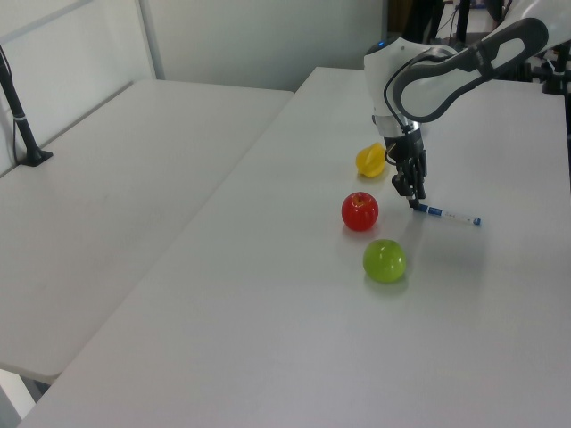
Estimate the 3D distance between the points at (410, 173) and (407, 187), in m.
0.035
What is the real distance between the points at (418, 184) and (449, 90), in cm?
31.2
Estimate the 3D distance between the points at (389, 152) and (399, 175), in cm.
5.2
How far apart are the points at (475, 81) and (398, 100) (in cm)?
13.0
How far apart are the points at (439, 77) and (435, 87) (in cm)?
1.8
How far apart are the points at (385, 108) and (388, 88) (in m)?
0.042
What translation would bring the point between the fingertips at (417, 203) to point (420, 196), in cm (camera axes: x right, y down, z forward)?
0.7, -1.6, 0.6
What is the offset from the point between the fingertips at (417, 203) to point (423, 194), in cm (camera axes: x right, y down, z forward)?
1.2, -2.0, -0.1
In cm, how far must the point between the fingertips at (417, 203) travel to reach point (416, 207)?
2.8
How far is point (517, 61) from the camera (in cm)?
85.8
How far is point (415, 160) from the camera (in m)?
1.145
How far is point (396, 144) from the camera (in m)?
1.099
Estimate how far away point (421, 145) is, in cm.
110.4
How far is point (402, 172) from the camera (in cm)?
111.4
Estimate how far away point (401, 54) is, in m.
1.004
